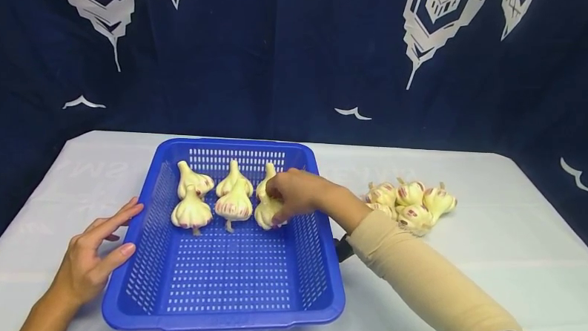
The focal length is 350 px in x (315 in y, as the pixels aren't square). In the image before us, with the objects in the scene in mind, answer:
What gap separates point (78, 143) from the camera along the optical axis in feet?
2.414

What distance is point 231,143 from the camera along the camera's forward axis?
622 mm

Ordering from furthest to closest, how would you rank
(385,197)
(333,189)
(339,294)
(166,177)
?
1. (385,197)
2. (166,177)
3. (333,189)
4. (339,294)

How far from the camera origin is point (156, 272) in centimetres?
49.1

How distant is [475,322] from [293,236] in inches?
12.10

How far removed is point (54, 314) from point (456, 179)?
2.447 feet

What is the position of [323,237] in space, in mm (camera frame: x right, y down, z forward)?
(40, 108, 482)

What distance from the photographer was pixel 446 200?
655 mm

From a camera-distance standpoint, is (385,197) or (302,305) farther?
(385,197)

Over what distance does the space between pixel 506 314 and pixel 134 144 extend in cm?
72.8

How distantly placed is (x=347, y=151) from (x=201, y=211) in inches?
15.31

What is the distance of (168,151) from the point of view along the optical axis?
0.586m

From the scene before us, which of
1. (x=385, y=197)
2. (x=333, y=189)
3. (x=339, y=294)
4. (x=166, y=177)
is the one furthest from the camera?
(x=385, y=197)

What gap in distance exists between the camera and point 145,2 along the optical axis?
0.552 metres

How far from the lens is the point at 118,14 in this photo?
58.4 cm

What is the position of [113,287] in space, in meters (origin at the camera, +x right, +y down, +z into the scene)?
(-0.195, 0.146, 0.386)

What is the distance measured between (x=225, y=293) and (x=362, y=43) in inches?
20.88

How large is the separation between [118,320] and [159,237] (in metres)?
0.161

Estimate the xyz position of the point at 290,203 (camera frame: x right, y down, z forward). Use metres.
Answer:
(-0.005, 0.060, 0.504)

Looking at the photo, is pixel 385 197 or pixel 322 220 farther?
pixel 385 197

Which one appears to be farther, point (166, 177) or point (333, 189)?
point (166, 177)

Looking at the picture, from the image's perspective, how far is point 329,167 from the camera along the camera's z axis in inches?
30.04

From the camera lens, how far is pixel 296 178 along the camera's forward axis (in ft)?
1.651
